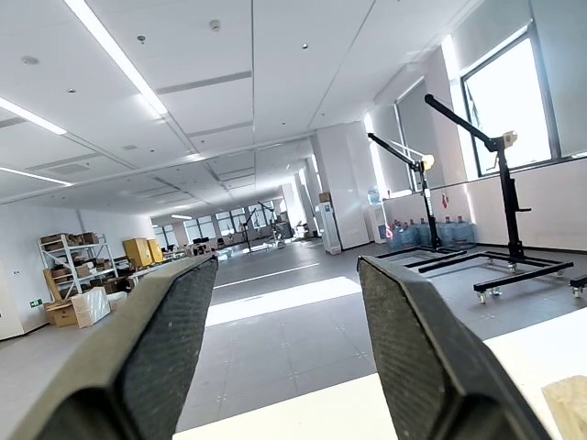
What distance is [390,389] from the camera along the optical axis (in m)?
0.076

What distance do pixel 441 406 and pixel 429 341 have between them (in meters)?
0.011

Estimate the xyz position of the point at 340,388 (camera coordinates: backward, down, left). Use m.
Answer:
(-0.490, 0.260, -0.083)

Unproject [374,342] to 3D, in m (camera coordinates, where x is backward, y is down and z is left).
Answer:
(-0.088, 0.032, -0.026)

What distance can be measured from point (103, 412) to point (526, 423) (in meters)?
0.072

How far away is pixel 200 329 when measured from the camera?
88 mm

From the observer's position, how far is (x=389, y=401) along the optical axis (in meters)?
0.078

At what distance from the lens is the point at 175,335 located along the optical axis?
0.070 meters

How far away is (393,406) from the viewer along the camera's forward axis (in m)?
0.074

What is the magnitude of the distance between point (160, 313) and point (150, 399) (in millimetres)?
18

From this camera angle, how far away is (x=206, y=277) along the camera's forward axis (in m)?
0.090

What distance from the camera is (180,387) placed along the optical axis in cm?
7.3

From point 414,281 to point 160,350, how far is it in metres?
0.063

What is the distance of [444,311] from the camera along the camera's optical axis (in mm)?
62

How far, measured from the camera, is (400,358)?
69 millimetres

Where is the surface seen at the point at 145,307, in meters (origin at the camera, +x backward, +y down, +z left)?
(-0.062, 0.015, 0.033)

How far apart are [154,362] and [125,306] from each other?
0.046ft
